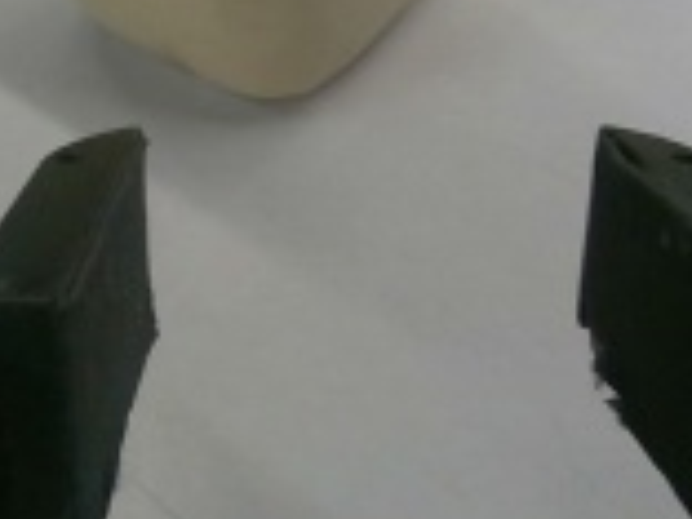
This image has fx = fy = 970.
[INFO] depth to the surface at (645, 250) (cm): 9.2
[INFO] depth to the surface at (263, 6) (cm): 20.3
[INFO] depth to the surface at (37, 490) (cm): 7.8
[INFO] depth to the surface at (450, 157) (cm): 22.0
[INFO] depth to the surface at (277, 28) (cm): 20.8
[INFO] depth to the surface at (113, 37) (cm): 24.5
